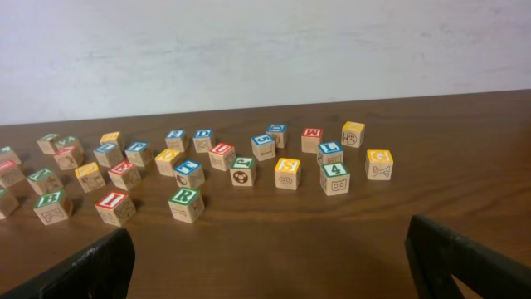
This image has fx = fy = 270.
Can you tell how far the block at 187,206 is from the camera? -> approx. 31.7 centimetres
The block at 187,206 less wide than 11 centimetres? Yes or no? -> yes
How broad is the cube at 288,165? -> approx. 3.6 centimetres
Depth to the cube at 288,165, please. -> approx. 36.3 centimetres
